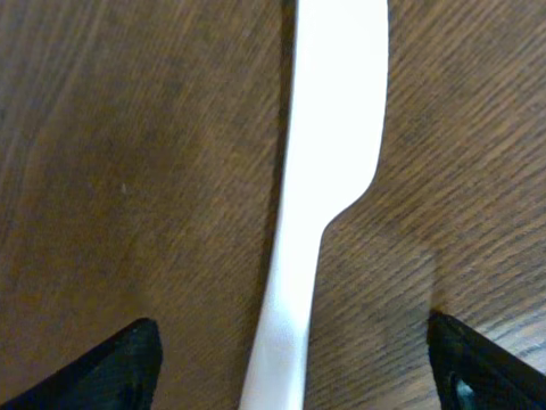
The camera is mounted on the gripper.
- gripper tip distance to the white plastic knife at column 340, row 46: 7.1 cm
